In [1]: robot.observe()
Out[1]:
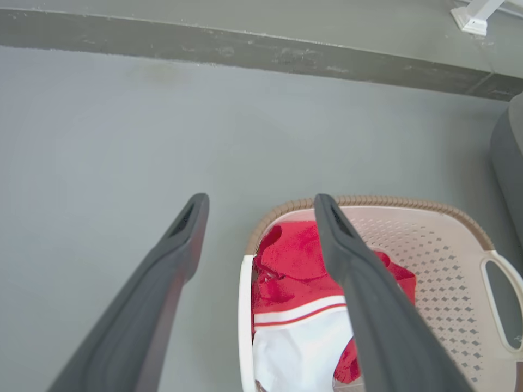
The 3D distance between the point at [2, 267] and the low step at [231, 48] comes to 47.7 centimetres.
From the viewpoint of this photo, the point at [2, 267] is 31.6 centimetres away.
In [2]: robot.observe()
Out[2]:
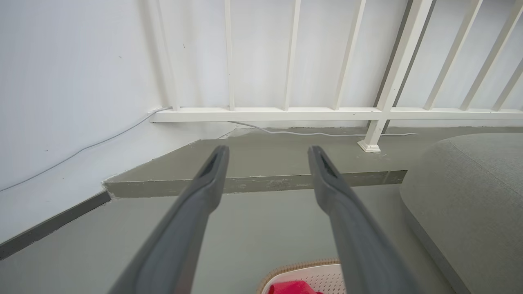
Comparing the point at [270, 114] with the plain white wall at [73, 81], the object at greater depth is the point at [270, 114].
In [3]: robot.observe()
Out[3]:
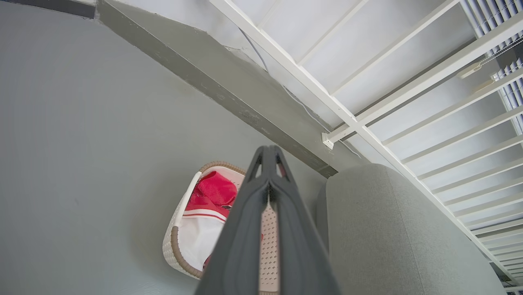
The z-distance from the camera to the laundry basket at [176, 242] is 31.9 centimetres.
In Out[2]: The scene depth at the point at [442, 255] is 45.1 centimetres.
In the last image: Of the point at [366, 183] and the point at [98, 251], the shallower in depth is the point at [98, 251].
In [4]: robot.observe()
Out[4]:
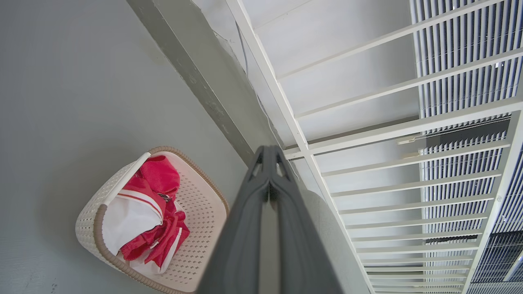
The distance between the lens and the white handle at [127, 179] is 30.6 centimetres.
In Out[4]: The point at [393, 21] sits 78.1 centimetres from the camera.
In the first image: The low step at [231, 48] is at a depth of 46.7 centimetres.
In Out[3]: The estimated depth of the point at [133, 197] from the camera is 43.4 centimetres.
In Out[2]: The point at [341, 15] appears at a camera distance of 78.8 centimetres.
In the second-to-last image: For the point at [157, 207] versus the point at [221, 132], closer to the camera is the point at [157, 207].
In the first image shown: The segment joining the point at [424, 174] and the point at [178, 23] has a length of 51.0 centimetres.
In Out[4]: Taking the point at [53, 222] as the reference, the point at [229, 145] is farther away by 51.5 centimetres.
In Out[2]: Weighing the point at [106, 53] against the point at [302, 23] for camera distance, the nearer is the point at [106, 53].
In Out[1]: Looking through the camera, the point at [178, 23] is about 41.8 centimetres away.
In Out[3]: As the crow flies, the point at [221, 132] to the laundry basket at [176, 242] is 41.8 centimetres.
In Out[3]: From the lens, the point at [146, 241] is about 40.8 centimetres away.
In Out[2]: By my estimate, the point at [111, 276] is 47.5 centimetres from the camera.
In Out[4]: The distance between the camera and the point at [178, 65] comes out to 65.3 centimetres.
